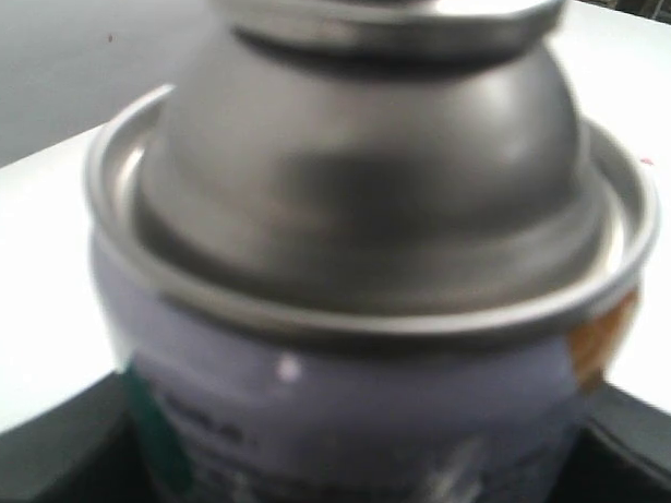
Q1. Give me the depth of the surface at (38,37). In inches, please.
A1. around 14.1 in

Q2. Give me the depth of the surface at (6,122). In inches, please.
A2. around 14.4 in

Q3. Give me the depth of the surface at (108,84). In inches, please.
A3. around 16.9 in

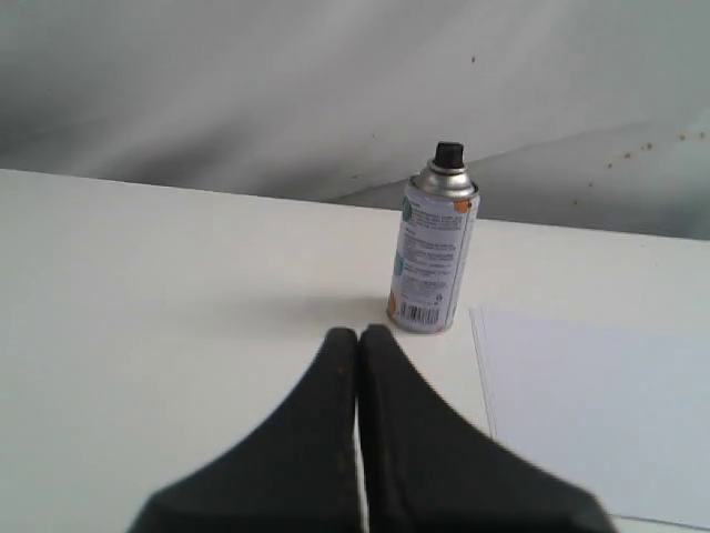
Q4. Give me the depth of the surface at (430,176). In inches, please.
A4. around 16.9 in

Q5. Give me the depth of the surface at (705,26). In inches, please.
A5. around 26.7 in

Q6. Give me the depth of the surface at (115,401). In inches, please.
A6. around 14.8 in

